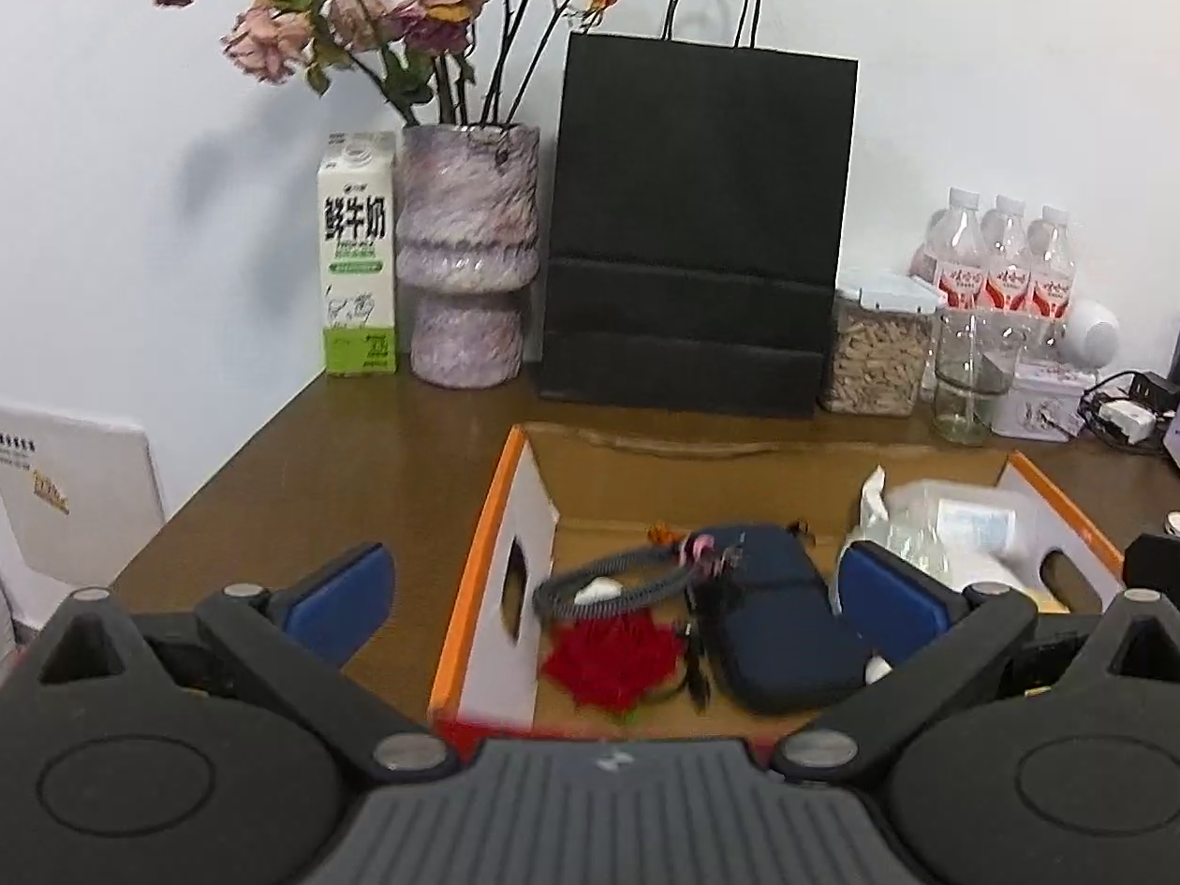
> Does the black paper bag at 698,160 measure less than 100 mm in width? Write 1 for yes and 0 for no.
0
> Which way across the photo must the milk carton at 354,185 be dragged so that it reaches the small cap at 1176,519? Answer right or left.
right
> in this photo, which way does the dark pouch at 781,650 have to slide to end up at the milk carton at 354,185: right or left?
left
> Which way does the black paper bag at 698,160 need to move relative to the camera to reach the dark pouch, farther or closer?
closer
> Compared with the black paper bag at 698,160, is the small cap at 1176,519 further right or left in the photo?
right
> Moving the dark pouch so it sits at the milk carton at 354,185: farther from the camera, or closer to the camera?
farther
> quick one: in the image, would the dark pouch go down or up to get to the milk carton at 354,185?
up
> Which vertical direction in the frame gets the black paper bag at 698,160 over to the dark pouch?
down
